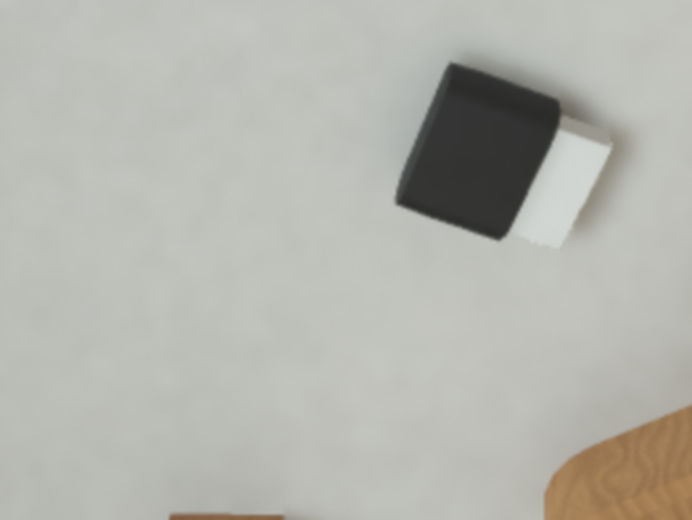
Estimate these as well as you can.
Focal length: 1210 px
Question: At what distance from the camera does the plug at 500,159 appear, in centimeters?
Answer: About 20.7cm.

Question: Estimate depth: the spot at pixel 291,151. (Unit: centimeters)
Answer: The camera is 22.2cm from the spot at pixel 291,151.

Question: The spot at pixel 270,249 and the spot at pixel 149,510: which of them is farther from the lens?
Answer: It would be the spot at pixel 149,510.

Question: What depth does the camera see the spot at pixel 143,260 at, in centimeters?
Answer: It's 23.6cm away.

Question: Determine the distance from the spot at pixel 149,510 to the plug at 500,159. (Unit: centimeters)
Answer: That's roughly 11.9cm.

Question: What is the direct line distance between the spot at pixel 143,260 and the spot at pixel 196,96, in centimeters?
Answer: Approximately 3.7cm.

